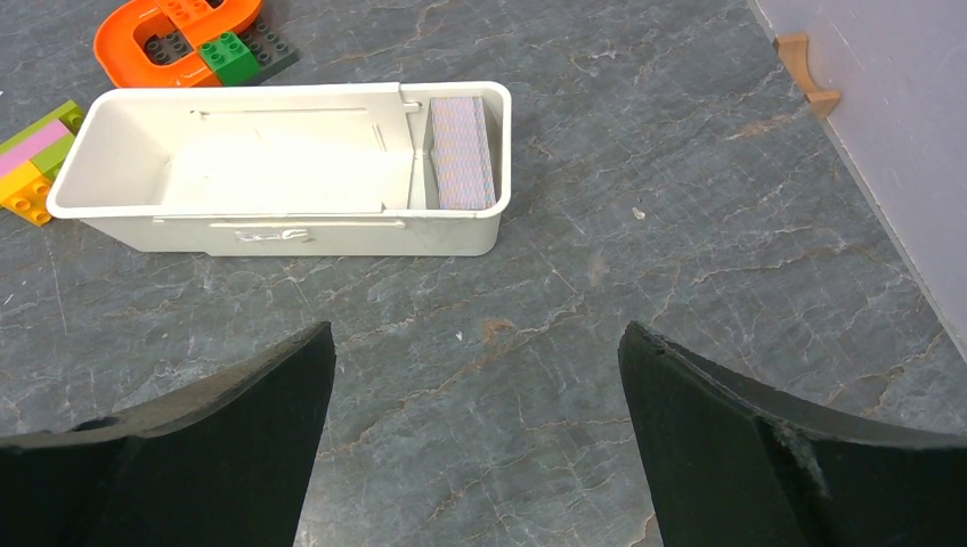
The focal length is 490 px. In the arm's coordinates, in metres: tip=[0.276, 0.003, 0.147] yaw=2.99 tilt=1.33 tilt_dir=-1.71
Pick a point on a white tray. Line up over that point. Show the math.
White tray: at (222, 171)
Going straight down, the gripper lands at: (494, 413)
Error right in the picture ≈ -0.196 m
Error up in the picture ≈ 0.174 m
Picture right, in the arm's axes = (cos(yaw), sin(yaw)) = (cos(2.99), sin(2.99)) = (-0.989, 0.151)
Picture up, in the arm's axes = (-sin(yaw), cos(yaw)) = (-0.151, -0.989)
Move = error right × picture right + error up × picture up = -0.196 × (-0.989, 0.151) + 0.174 × (-0.151, -0.989) = (0.168, -0.202) m
New position = tip + move = (0.276, 0.003) + (0.168, -0.202) = (0.444, -0.199) m
Distance to move = √(0.168² + (-0.202)²) = 0.263 m
Lined up to begin with (within 0.02 m)? 0.263 ≥ 0.02, so no
